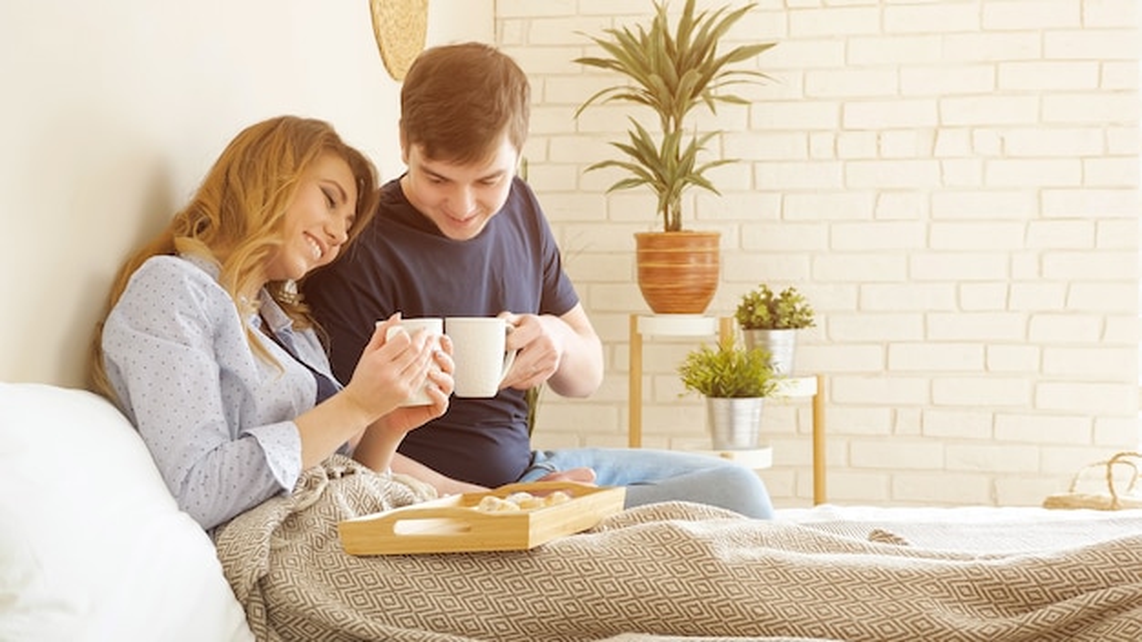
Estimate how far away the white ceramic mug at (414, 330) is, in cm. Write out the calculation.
Edge pixels: (420, 317), (420, 406)
Physical size ≈ 10.0 cm
Size in the image = 406 − 317 = 89 px
Focal length ≈ 1430 px
Distance from the camera = focal length × physical size ÷ size in the image = 1430 × 10.0 ÷ 89 = 160.7 cm
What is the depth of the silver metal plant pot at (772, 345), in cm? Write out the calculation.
Edge pixels: (742, 332), (798, 332)
Physical size ≈ 14.9 cm
Size in the image = 798 − 742 = 56 px
Distance from the camera = focal length × physical size ÷ size in the image = 1430 × 14.9 ÷ 56 = 380.5 cm
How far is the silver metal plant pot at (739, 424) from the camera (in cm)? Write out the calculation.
Edge pixels: (708, 422), (761, 422)
Physical size ≈ 13.6 cm
Size in the image = 761 − 708 = 53 px
Distance from the camera = focal length × physical size ÷ size in the image = 1430 × 13.6 ÷ 53 = 366.9 cm
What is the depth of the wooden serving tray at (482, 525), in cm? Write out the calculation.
Edge pixels: (342, 548), (625, 499)
Physical size ≈ 27.9 cm
Size in the image = √((625 − 342)² + (548 − 499)²) = 287 px
Distance from the camera = focal length × physical size ÷ size in the image = 1430 × 27.9 ÷ 287 = 139.0 cm
